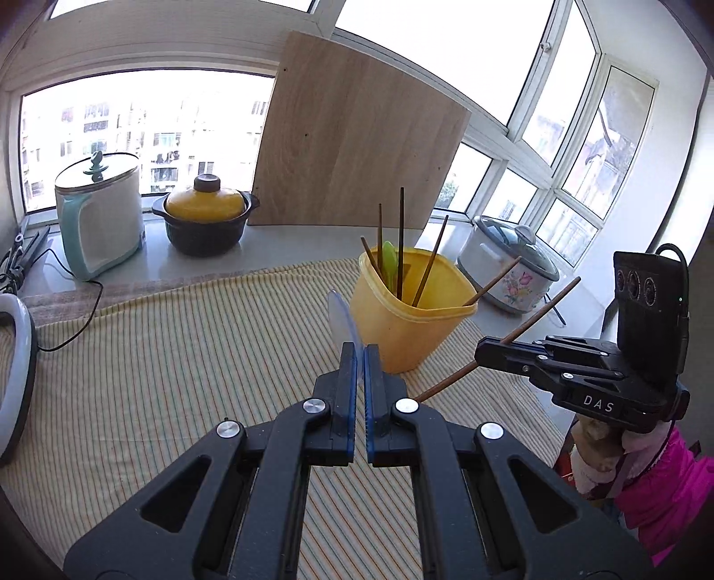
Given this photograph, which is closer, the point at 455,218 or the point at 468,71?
the point at 468,71

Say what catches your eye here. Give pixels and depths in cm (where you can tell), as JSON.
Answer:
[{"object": "board", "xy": [357, 147], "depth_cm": 56.2}, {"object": "worktop", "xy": [286, 254], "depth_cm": 51.0}, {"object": "cooker", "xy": [101, 219]}, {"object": "clear spoon", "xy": [339, 319]}, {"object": "pot", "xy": [205, 219], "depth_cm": 38.0}]

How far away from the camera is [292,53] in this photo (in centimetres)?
35.8

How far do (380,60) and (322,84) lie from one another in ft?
0.498

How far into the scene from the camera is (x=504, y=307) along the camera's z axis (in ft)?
1.953

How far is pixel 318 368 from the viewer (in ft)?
1.105

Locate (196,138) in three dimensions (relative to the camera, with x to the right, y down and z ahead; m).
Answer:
(-0.343, -0.304, 0.453)

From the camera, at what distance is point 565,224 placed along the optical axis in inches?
55.05

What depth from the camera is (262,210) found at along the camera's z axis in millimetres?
543

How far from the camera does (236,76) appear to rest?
0.401m

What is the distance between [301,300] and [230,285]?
0.115 metres

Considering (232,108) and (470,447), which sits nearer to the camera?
(470,447)

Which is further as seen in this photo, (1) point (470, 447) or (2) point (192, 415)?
(2) point (192, 415)

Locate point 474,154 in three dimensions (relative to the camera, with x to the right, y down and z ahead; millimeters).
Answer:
(453, -495, 921)

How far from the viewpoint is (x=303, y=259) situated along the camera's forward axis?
518 mm

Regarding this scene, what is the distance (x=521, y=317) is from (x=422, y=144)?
52.9 centimetres

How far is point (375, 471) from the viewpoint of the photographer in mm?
248

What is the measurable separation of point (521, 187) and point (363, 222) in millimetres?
1146
